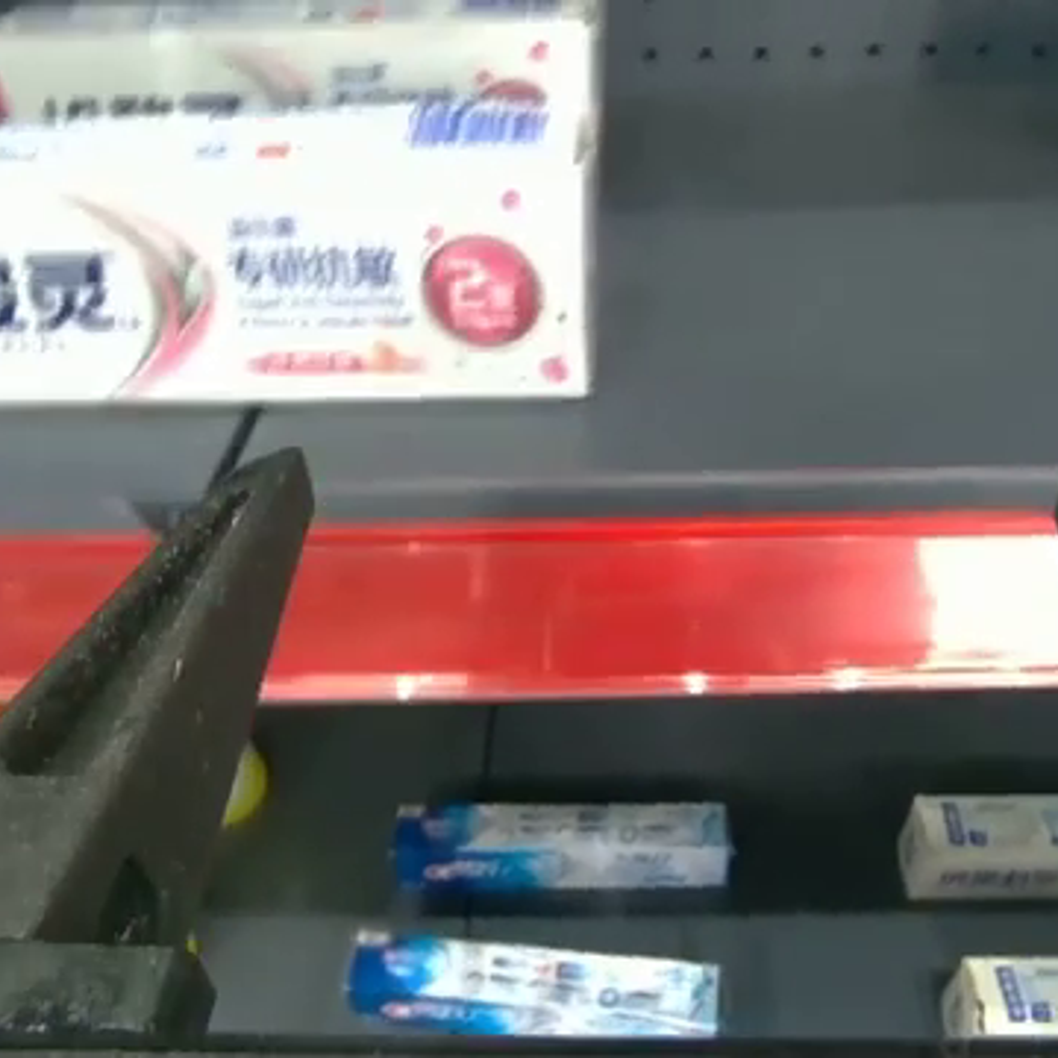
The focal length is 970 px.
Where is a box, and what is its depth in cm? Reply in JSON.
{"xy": [991, 847], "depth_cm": 56.6}
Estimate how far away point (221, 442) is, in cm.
24.1
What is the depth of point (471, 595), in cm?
22.5
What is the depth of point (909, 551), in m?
0.22
